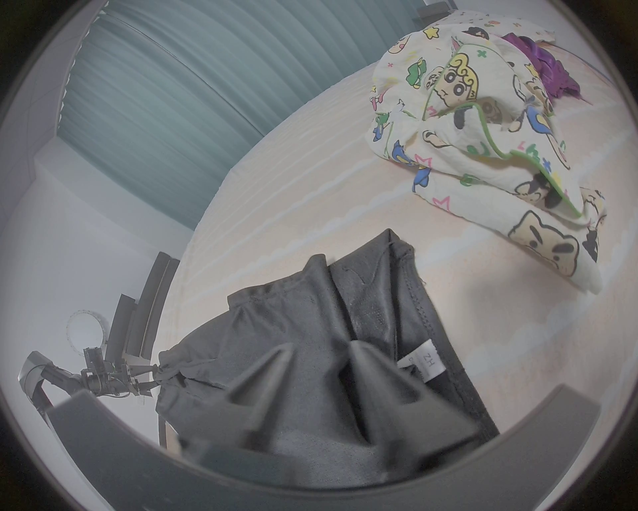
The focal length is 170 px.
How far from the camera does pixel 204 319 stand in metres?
0.27

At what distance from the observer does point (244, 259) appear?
0.895 ft

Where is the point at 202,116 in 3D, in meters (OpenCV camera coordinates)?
(-0.976, -1.160, 1.015)

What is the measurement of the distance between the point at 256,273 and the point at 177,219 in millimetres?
2623

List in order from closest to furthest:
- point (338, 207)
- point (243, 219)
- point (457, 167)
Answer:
point (457, 167) < point (338, 207) < point (243, 219)

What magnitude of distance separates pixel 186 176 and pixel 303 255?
209.5 centimetres

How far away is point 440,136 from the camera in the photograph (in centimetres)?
9.1

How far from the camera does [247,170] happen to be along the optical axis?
662 millimetres

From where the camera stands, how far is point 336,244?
0.17 meters

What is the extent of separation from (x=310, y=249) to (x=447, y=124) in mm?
166

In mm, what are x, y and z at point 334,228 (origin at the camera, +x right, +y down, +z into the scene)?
(17, -29, 181)

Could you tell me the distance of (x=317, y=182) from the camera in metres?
0.25

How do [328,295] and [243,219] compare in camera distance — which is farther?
[243,219]

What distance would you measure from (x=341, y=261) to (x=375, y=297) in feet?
0.14

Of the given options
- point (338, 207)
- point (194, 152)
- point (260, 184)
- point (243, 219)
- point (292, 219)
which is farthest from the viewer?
point (194, 152)

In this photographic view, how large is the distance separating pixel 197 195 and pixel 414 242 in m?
2.29

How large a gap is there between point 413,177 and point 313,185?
0.15m

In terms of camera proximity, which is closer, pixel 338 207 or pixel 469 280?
pixel 469 280

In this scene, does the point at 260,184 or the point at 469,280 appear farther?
the point at 260,184

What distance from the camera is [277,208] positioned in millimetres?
286

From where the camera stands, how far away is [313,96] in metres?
1.02

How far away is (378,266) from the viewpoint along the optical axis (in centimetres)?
12.0

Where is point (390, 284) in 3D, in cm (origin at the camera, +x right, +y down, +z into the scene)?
(4.9, 2.0, 11.2)
